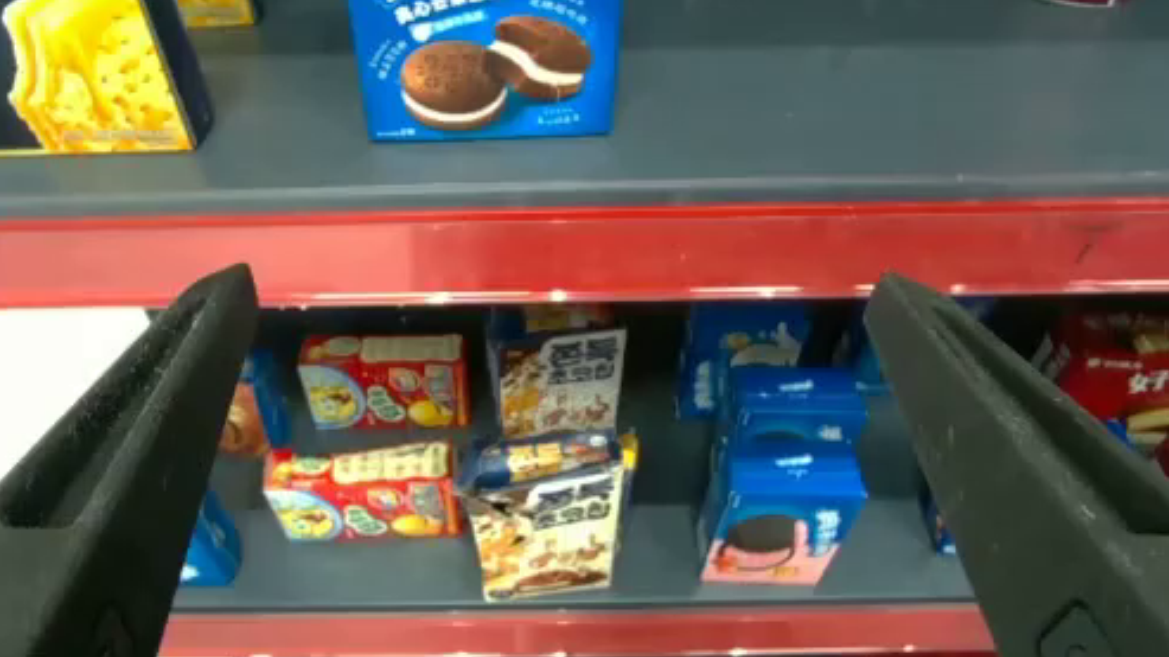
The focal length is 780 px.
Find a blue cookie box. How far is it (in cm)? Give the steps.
Position in the image: (480, 20)
Endpoints: (352, 22), (620, 22)
Apparent size = 620 - 352 = 268 px
Actual size ~ 10.1 cm
Distance = focal length * actual size / apparent size = 780 * 10.1 / 268 = 29.4 cm
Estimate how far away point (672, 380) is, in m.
0.722
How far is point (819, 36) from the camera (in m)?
0.383
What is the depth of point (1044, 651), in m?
0.083
